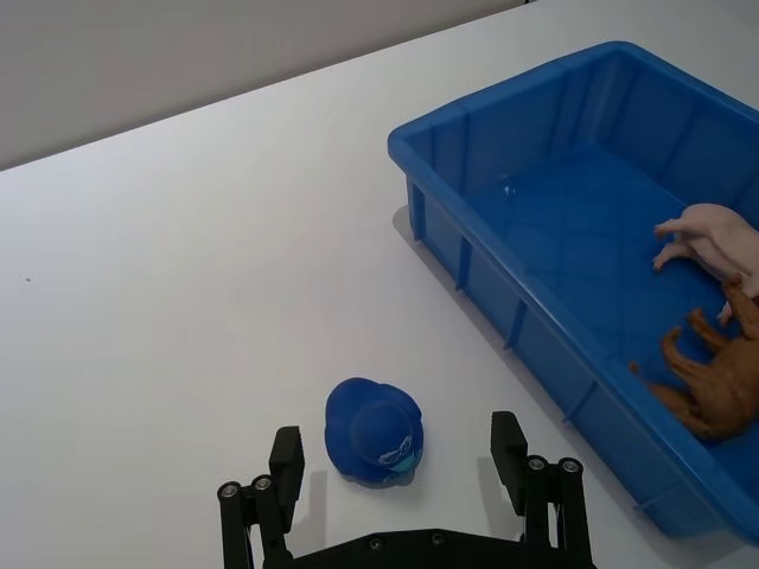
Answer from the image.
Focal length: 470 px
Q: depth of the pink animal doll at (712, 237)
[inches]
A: 9.9 inches
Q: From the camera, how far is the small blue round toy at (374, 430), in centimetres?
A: 18.8 centimetres
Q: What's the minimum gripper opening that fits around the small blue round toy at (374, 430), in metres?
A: 0.045 metres
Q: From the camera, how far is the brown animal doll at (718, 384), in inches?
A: 7.9 inches
